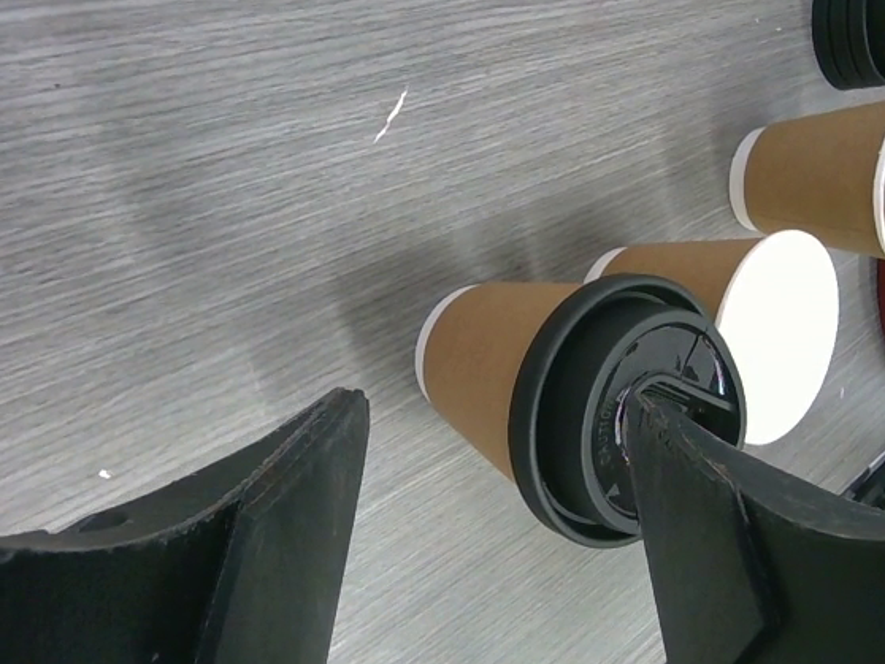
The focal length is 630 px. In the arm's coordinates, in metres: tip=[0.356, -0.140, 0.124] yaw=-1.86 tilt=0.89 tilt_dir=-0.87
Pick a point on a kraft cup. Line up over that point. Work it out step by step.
Kraft cup: pixel (804, 171)
Where the gripper would land: (334, 334)
Offset right in the image ≈ 0.230 m
Offset up in the image ≈ 0.068 m
Image right, in the arm's axes = (cos(yaw), sin(yaw)) = (cos(-1.86), sin(-1.86)) = (-0.285, -0.958)
Image up, in the arm's axes = (-sin(yaw), cos(yaw)) = (0.958, -0.285)
Move = offset right × image right + offset up × image up = 0.230 × (-0.285, -0.958) + 0.068 × (0.958, -0.285) = (0.000, -0.240) m
New position = tip + move = (0.356, -0.140) + (0.000, -0.240) = (0.356, -0.380) m
Length of the move = √(0.000² + (-0.240)²) = 0.240 m
Lined up before moving (within 0.02 m)? 0.240 ≥ 0.02, so no
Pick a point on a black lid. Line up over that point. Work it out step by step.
Black lid: pixel (625, 332)
Where the gripper would land: (334, 334)
Offset right in the image ≈ 0.047 m
Offset up in the image ≈ 0.012 m
Image right, in the arm's axes = (cos(yaw), sin(yaw)) = (cos(-1.86), sin(-1.86)) = (-0.285, -0.958)
Image up, in the arm's axes = (-sin(yaw), cos(yaw)) = (0.958, -0.285)
Move = offset right × image right + offset up × image up = 0.047 × (-0.285, -0.958) + 0.012 × (0.958, -0.285) = (-0.002, -0.048) m
New position = tip + move = (0.356, -0.140) + (-0.002, -0.048) = (0.354, -0.188) m
Length of the move = √((-0.002)² + (-0.048)²) = 0.048 m
Lined up before moving (within 0.02 m)? 0.048 ≥ 0.02, so no
